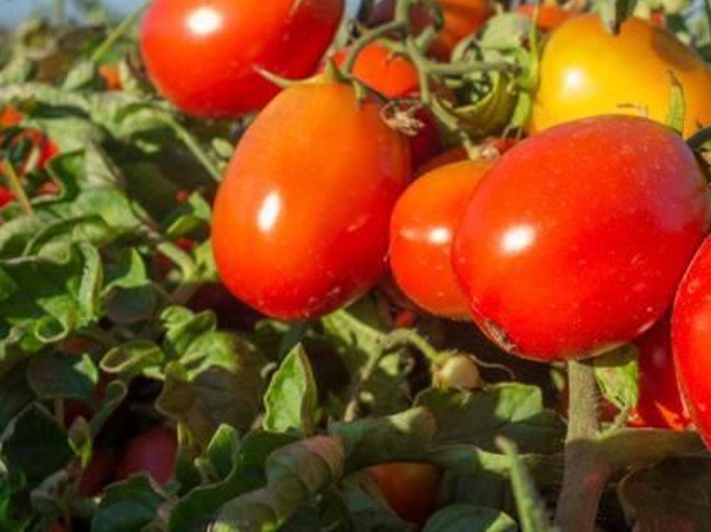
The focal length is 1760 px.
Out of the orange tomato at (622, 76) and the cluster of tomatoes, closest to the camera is the cluster of tomatoes.
